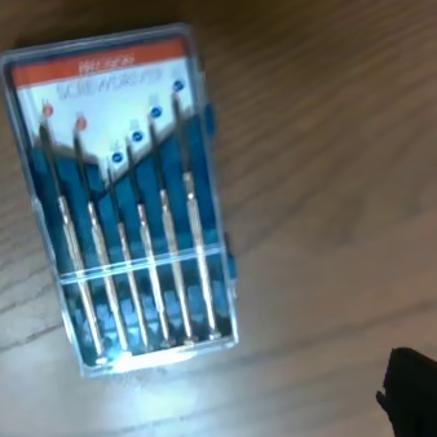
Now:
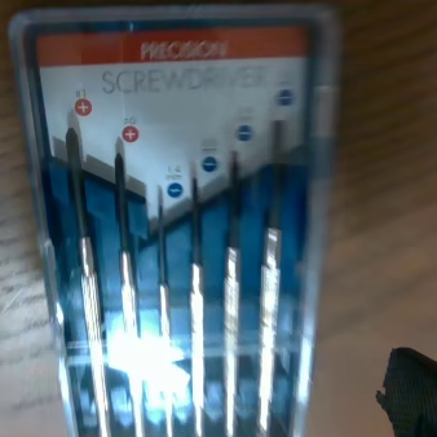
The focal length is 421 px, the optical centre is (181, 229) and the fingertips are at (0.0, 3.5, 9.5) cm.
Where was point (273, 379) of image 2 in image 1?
[210, 285]
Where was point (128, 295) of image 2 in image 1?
[97, 232]
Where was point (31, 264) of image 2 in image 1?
[29, 226]
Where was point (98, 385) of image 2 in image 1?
[88, 307]
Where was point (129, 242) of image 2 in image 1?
[92, 196]
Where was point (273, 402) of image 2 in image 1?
[214, 304]
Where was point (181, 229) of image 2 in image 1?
[125, 182]
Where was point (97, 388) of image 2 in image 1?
[87, 309]
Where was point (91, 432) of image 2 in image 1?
[88, 345]
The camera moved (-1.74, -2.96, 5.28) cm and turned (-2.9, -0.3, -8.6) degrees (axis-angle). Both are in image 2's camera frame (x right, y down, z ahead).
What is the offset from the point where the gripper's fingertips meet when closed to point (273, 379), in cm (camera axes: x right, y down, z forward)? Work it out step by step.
In image 1: (210, 285)
Lens distortion: small
Without the rotation = (210, 285) rotated by (2.9, 0.3, 8.6) degrees = (205, 267)
Shift in y = 267 - 379 = -112 px
Pixels from centre = 267 - 229 = 38 px
Depth = (focal length × move down - pixels from centre × move ahead) / shift = (421 × (-2.96) - 38 × 5.28) / (-112) = (-1246.16 - 200.64) / (-112) = -1446.8 / (-112) = 12.9 cm
Right of the camera = (x - centre x) × depth / focal length = (273 - 181) × 12.9 / 421 = 2.8 cm
Down from the camera = (y - centre y) × depth / focal length = (379 - 229) × 12.9 / 421 = 4.6 cm
From the fingertips = (right, down, depth) - fingertips = (2.8, 4.6, 12.9) - (0.0, 3.5, 9.5) = (2.8, 1.1, 3.4) cm
Between the fingers? no
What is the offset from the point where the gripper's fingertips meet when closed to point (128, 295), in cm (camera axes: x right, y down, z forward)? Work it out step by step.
In image 1: (97, 232)
Lens distortion: small
Without the rotation = (97, 232) rotated by (2.9, 0.3, 8.6) degrees = (101, 198)
Shift in y = 198 - 295 = -97 px
Pixels from centre = 198 - 229 = -31 px
Depth = (focal length × move down - pixels from centre × move ahead) / shift = (421 × (-2.96) - (-31) × 5.28) / (-97) = (-1246.16 - (-163.68)) / (-97) = -1082.48 / (-97) = 11.2 cm
Right of the camera = (x - centre x) × depth / focal length = (128 - 181) × 11.2 / 421 = -1.4 cm
Down from the camera = (y - centre y) × depth / focal length = (295 - 229) × 11.2 / 421 = 1.8 cm
From the fingertips = (right, down, depth) - fingertips = (-1.4, 1.8, 11.2) - (0.0, 3.5, 9.5) = (-1.4, -1.7, 1.7) cm
Between the fingers? no
